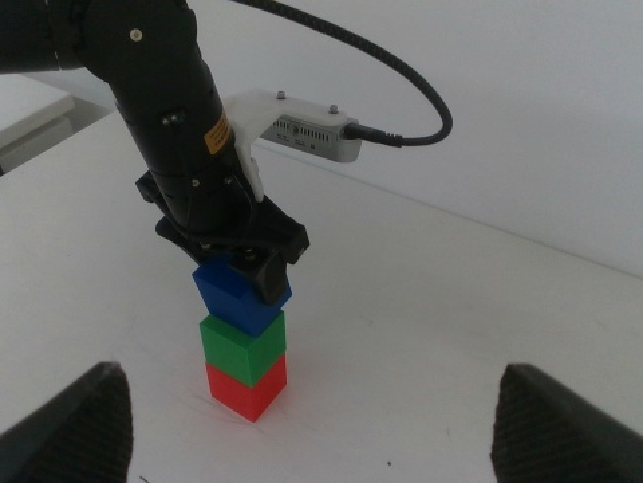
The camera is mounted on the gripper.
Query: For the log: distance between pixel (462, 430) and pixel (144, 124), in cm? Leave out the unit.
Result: 38
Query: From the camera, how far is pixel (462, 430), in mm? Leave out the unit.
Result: 530
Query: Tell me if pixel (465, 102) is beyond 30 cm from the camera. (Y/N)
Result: Y
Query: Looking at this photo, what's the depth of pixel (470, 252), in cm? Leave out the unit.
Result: 70
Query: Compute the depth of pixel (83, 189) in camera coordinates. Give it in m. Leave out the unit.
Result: 0.77
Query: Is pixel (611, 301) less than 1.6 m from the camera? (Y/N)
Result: Y
